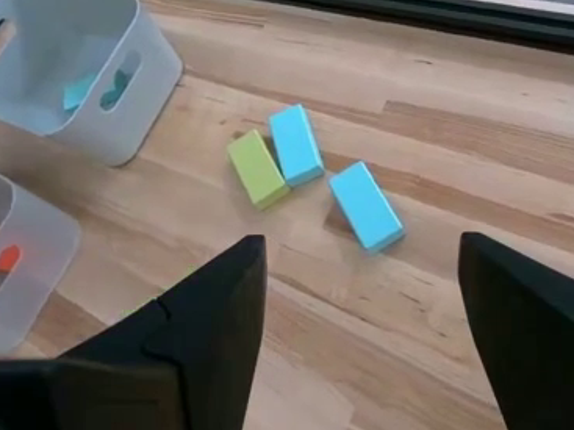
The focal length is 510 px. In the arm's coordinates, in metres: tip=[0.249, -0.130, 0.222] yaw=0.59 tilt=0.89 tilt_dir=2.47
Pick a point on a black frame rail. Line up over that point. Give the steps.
Black frame rail: at (438, 0)
Going straight down, the gripper lands at: (478, 364)
Error right in the picture ≈ 0.007 m (measured parallel to the ground, though from here the point appears left of the landing spot)
Error up in the picture ≈ 0.275 m
Picture right, in the arm's axes = (cos(yaw), sin(yaw)) = (cos(0.59), sin(0.59)) = (0.831, 0.556)
Picture up, in the arm's axes = (-sin(yaw), cos(yaw)) = (-0.556, 0.831)
Move = error right × picture right + error up × picture up = 0.007 × (0.831, 0.556) + 0.275 × (-0.556, 0.831) = (-0.147, 0.232) m
Target = tip + move = (0.249, -0.130) + (-0.147, 0.232) = (0.102, 0.102) m
Length of the move = √((-0.147)² + 0.232²) = 0.275 m
Lined up before moving (within 0.02 m)? 0.275 ≥ 0.02, so no
